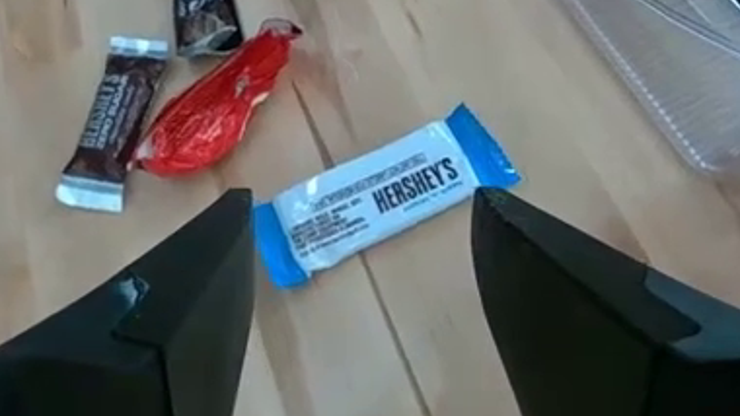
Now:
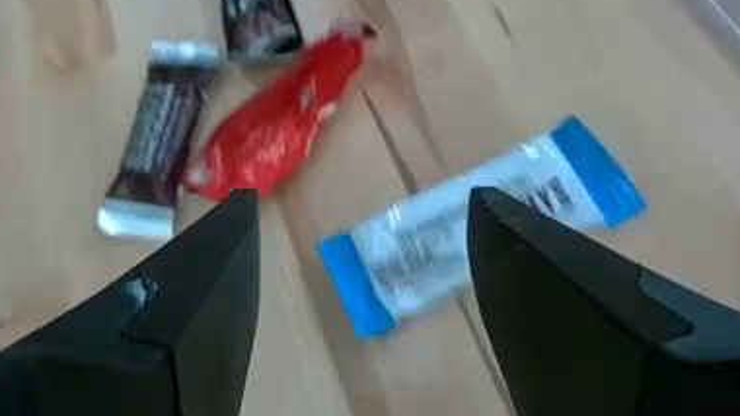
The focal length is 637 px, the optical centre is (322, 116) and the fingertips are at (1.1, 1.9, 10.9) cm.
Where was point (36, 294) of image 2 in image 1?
out of view
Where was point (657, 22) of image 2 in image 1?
[540, 28]
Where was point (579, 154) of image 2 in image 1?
[467, 137]
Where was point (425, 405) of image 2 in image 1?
[330, 345]
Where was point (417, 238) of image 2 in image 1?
[329, 205]
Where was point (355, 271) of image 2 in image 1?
[275, 233]
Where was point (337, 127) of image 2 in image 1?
[267, 111]
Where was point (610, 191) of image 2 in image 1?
[491, 168]
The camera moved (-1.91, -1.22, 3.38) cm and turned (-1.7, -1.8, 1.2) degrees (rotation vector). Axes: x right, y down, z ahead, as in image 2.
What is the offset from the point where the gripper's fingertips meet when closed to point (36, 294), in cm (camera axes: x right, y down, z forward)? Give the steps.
In image 1: out of view, so can't triangulate
Depth by eye ≈ 23.8 cm
Right of the camera = (x − centre x) × depth / focal length = (36 − 322) × 23.8 / 637 = -10.7 cm
Down from the camera = (y − centre y) × depth / focal length = (294 − 116) × 23.8 / 637 = 6.7 cm
From the fingertips = (right, down, depth) − fingertips = (-10.7, 6.7, 23.8) − (1.1, 1.9, 10.9) = (-11.8, 4.8, 12.9) cm
Would the fingertips close on that exact spot? no
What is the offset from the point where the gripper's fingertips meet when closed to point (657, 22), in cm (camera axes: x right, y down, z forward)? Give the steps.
In image 1: (540, 28)
Lens distortion: small
With the camera's turn undone = (540, 28) rotated by (1.7, 1.8, -1.2) degrees = (562, 3)
Shift in x = 562 − 657 = -95 px
Pixels from centre = 562 − 322 = 240 px
Depth = (focal length × move right − pixels from centre × move ahead) / shift = (637 × (-1.91) − 240 × 3.38) / (-95) = (-1216.67 − 811.2) / (-95) = -2027.87 / (-95) = 21.3 cm
Right of the camera = (x − centre x) × depth / focal length = (657 − 322) × 21.3 / 637 = 11.2 cm
Down from the camera = (y − centre y) × depth / focal length = (22 − 116) × 21.3 / 637 = -3.1 cm
From the fingertips = (right, down, depth) − fingertips = (11.2, -3.1, 21.3) − (1.1, 1.9, 10.9) = (10.1, -5.0, 10.4) cm
Would the fingertips close on that exact spot? no
